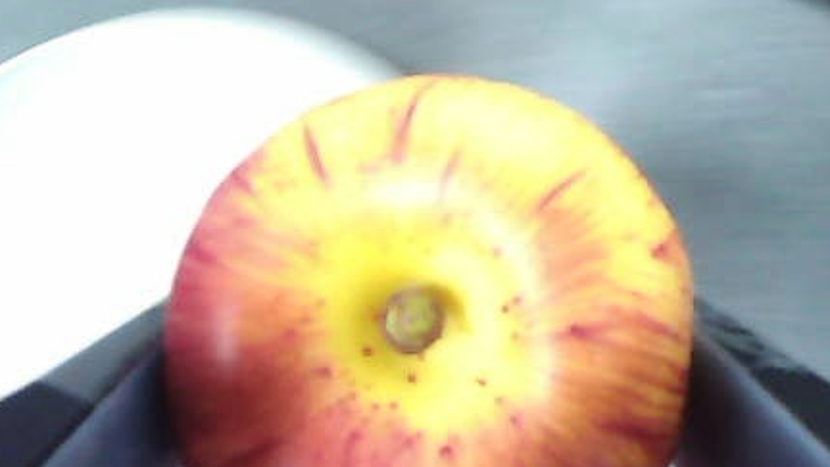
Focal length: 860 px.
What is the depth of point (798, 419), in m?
0.097
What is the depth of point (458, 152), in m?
0.103
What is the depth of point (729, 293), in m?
0.251
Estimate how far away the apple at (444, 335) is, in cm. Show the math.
Actual size ≈ 6.3 cm
Endpoints: (164, 338), (690, 333)
Size in the image = √((690 − 164)² + (338 − 333)²) = 526 px
Distance from the camera = focal length × actual size / size in the image = 860 × 6.3 / 526 = 10.3 cm
